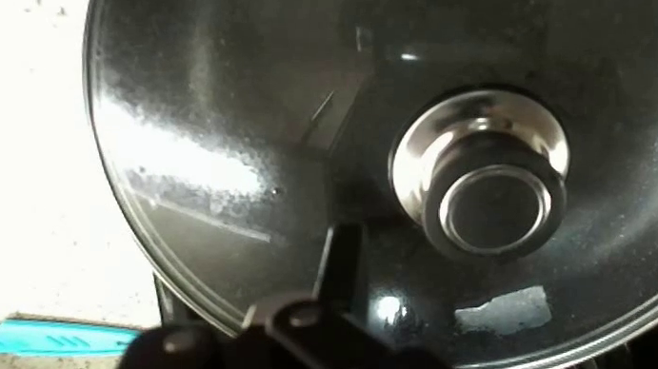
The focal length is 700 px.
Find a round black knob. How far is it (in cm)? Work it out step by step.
Location: (494, 198)
Edge pixels: (427, 192), (565, 199)
Size in the image = √((565 − 427)² + (199 − 192)²) = 138 px
Actual size ≈ 4.2 cm
Distance = focal length × actual size ÷ size in the image = 700 × 4.2 ÷ 138 = 21.3 cm
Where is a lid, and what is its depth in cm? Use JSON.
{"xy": [422, 84], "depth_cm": 23.1}
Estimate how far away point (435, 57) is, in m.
0.228
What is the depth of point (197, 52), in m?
0.226
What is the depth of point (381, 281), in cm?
27.5
